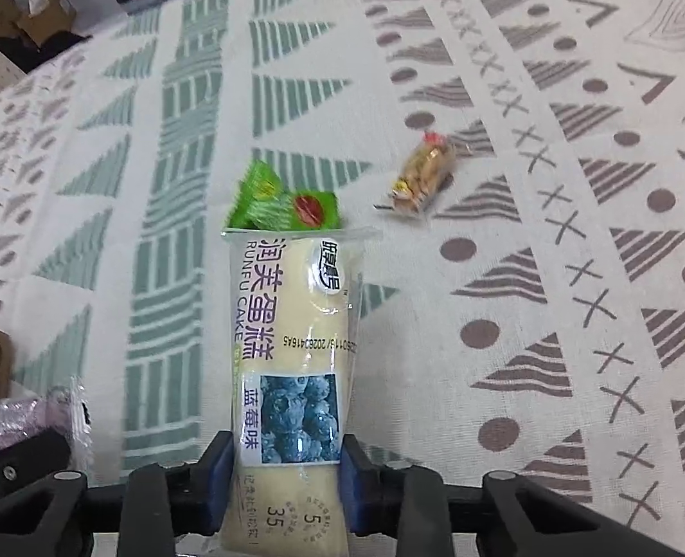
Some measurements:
Compared to the long pale blueberry cake pack at (292, 354), how much farther from the lens is the green snack packet at (280, 206)? Reply in plain English. Around 10.6 centimetres, I think.
What's the z-distance of the small tan candy at (425, 175) from the camera? Reply in plain English. The camera is 24.5 centimetres from the small tan candy at (425, 175).
For this image, determine the depth of point (549, 91). Reply in plain English. I'd say 27.0 centimetres.
How far off is point (205, 409) from whoever took this picture? Reply in plain English. Point (205, 409) sits about 21.8 centimetres away.
Point (491, 69) — depth? Reply in plain English. Somewhere near 29.0 centimetres.
Is point (8, 388) out past 10 centimetres from the camera? Yep.
Need depth of point (449, 309) from the camera. Reply in plain English. It's 22.0 centimetres away.
